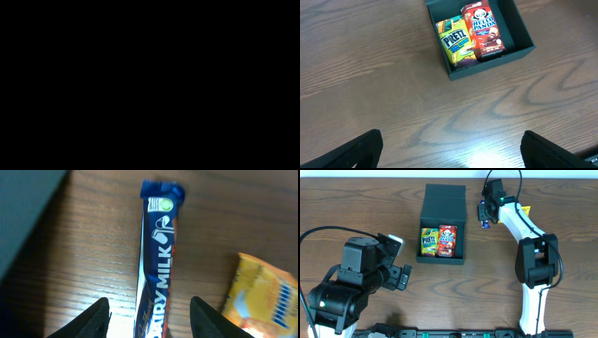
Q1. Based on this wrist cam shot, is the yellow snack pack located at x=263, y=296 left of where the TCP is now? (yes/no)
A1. no

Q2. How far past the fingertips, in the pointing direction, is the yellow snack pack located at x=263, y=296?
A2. 1.5 cm

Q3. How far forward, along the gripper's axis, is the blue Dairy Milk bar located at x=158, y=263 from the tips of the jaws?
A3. 3.0 cm

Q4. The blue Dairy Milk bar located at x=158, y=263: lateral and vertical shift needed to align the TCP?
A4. right: 0.8 cm / up: 1.6 cm

